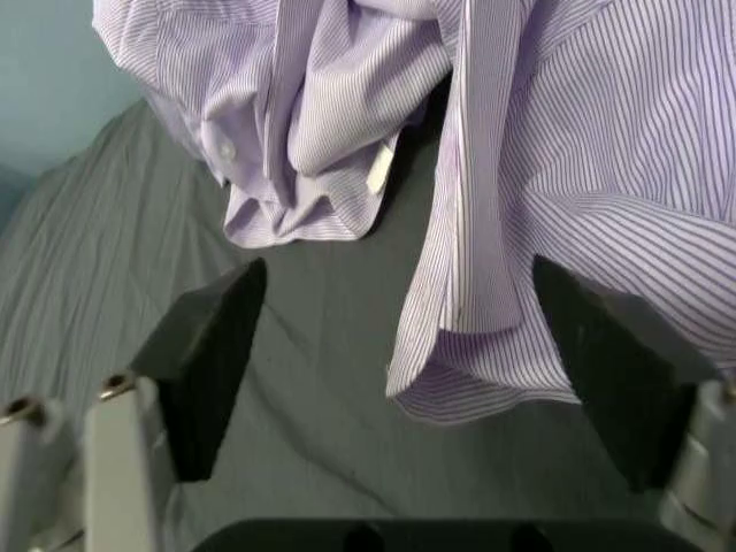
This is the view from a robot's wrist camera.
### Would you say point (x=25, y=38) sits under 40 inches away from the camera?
Yes.

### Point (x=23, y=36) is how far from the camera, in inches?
The distance from the camera to point (x=23, y=36) is 26.8 inches.

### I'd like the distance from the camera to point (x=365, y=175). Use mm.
Measured from the camera, point (x=365, y=175) is 257 millimeters away.

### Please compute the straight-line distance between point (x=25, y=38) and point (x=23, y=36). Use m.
Taking depth into account, point (x=25, y=38) and point (x=23, y=36) are 0.004 meters apart.

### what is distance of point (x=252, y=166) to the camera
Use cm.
From the viewpoint of this photo, point (x=252, y=166) is 31.0 centimeters away.

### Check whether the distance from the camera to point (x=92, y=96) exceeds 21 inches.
Yes.

